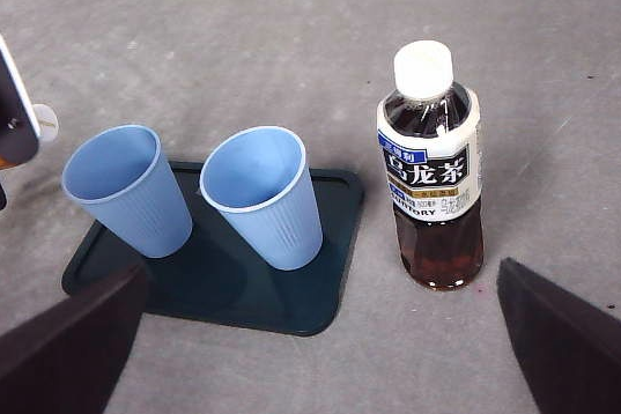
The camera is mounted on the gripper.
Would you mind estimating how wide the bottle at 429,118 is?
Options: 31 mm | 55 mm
55 mm
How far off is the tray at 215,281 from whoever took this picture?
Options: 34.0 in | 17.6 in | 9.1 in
17.6 in
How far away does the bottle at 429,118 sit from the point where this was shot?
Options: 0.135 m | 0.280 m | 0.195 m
0.280 m
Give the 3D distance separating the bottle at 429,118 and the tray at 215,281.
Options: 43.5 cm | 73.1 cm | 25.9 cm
25.9 cm
